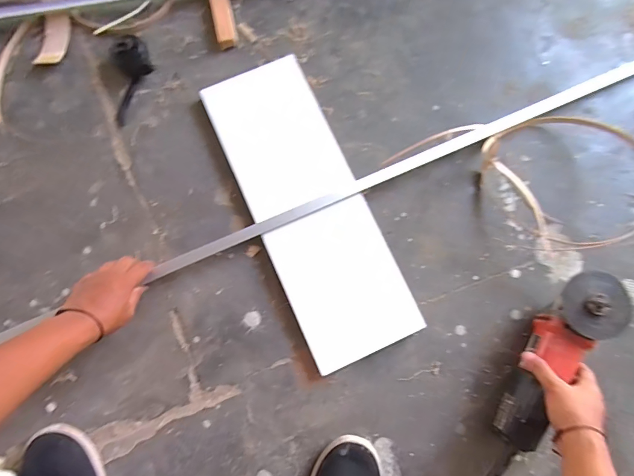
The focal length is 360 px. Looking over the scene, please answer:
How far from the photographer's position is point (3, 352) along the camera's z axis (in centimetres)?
34.7

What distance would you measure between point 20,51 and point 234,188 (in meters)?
0.471

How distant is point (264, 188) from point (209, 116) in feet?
0.520

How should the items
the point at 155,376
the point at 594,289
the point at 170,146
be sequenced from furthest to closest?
the point at 170,146
the point at 155,376
the point at 594,289

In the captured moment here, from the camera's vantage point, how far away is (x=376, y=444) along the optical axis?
0.521m

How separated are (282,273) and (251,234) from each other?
0.252 feet

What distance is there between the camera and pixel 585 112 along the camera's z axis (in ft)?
2.045

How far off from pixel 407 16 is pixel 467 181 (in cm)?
32.7

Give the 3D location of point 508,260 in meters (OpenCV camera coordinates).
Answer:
(0.307, 0.036, 0.573)

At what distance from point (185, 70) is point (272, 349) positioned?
49.9 centimetres

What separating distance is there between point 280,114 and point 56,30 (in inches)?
17.57

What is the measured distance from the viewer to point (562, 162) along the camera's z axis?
614mm

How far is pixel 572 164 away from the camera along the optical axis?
2.003 feet

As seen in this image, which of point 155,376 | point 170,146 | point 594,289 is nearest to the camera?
point 594,289

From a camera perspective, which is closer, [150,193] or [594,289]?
[594,289]

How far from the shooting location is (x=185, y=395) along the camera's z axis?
53.3 cm

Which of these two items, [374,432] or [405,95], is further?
[405,95]

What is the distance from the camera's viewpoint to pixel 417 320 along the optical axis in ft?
1.741

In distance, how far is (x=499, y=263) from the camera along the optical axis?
0.572 m

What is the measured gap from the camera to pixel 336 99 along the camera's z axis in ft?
2.052

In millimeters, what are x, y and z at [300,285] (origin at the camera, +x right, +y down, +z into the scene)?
(-26, 74, 553)

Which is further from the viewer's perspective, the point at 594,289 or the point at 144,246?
the point at 144,246

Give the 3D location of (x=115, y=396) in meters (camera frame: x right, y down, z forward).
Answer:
(-0.299, 0.236, 0.532)
